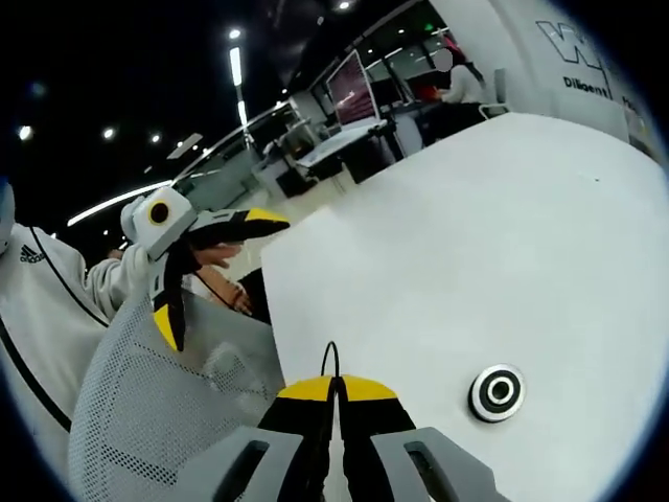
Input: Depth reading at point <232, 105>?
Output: About 312.7 cm
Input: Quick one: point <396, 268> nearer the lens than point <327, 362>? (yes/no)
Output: No
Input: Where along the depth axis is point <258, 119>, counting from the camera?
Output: About 405.4 cm
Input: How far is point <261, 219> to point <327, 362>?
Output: About 15.8 cm
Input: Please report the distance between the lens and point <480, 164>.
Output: About 35.1 cm
